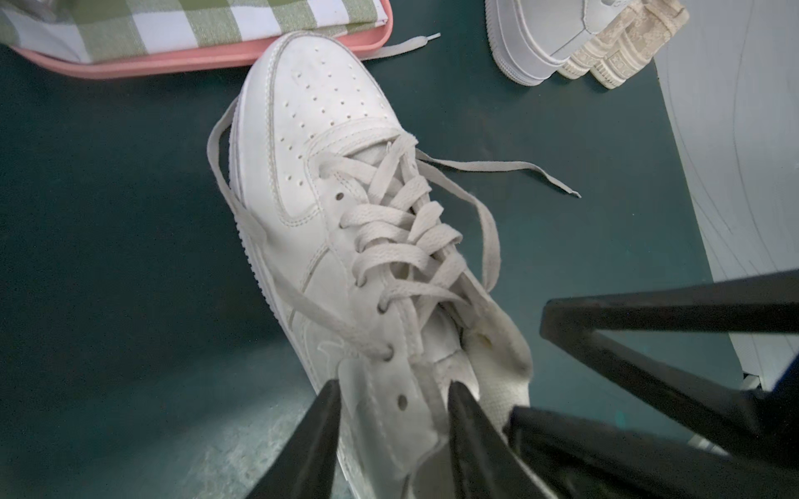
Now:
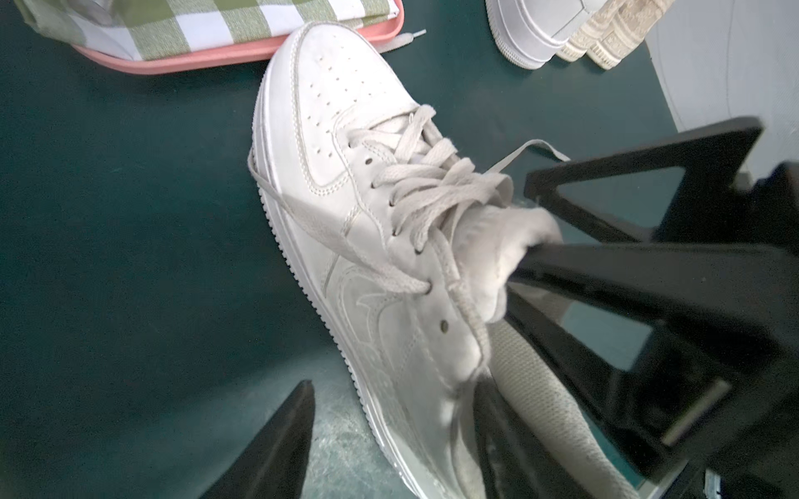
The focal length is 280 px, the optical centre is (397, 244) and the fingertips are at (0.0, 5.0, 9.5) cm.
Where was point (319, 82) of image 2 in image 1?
[295, 101]
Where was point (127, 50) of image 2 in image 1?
[75, 51]
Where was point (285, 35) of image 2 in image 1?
[259, 41]
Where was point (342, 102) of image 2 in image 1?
[318, 125]
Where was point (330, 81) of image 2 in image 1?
[307, 101]
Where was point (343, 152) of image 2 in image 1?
[314, 182]
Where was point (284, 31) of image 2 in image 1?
[257, 36]
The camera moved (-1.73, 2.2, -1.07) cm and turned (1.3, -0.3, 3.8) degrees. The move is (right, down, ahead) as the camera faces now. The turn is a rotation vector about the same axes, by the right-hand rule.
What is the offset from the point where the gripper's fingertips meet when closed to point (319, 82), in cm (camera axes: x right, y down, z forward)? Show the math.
In image 1: (295, 101)
Lens distortion: small
Corrected for the turn = (295, 101) rotated by (-1.3, 0.3, -3.8) degrees = (289, 116)
Parallax in y = 116 - 82 = 34 px
Pixels from centre = 116 - 244 = -128 px
Depth = (focal length · move down - pixels from centre · move ahead) / parallax = (280 · 2.2 - (-128) · (-1.07)) / 34 = (616 - 136.96) / 34 = 479.04 / 34 = 14.1 cm
Right of the camera ≈ -3.9 cm
Down from the camera ≈ -7.7 cm
Offset = (right, down, depth) - fingertips = (-3.9, -7.7, 14.1) - (0.0, 5.0, 9.5) = (-3.9, -12.7, 4.6) cm
Would closing now pinch that exact spot? no
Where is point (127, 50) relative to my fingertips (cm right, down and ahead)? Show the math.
In image 1: (75, 51)
Lens distortion: small
Corrected for the turn = (75, 51) rotated by (-1.3, 0.3, -3.8) degrees = (71, 82)
Parallax in x = 71 - 127 = -56 px
Pixels from centre = 71 - 397 = -326 px
Depth = (focal length · move right - pixels from centre · move ahead) / parallax = (280 · (-1.73) - (-326) · (-1.07)) / (-56) = (-484.4 - 348.82) / (-56) = -833.22 / (-56) = 14.9 cm
Right of the camera ≈ -14.5 cm
Down from the camera ≈ -9.7 cm
Offset = (right, down, depth) - fingertips = (-14.5, -9.7, 14.9) - (0.0, 5.0, 9.5) = (-14.5, -14.7, 5.4) cm
Would closing now pinch that exact spot? no
